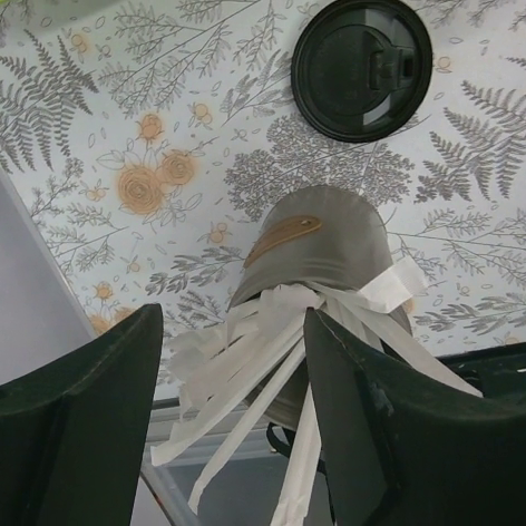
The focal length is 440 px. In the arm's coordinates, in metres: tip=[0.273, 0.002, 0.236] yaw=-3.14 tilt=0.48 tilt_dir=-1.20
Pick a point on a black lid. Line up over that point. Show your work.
Black lid: pixel (362, 60)
Spot straight below the gripper: (287, 170)
Error right in the picture ~ 0.048 m
Error up in the picture ~ 0.080 m
Picture right, in the arm's axes = (cos(yaw), sin(yaw)) = (cos(-3.14), sin(-3.14)) = (-1.000, -0.002)
Picture up, in the arm's axes = (-sin(yaw), cos(yaw)) = (0.002, -1.000)
Move = error right * picture right + error up * picture up = 0.048 * (-1.000, -0.002) + 0.080 * (0.002, -1.000) = (-0.048, -0.080) m
Goal = tip + move = (0.273, 0.002) + (-0.048, -0.080) = (0.225, -0.078) m
Length of the move = sqrt((-0.048)**2 + (-0.080)**2) = 0.093 m
Lined up already (within 0.02 m)? 0.093 >= 0.02, so no
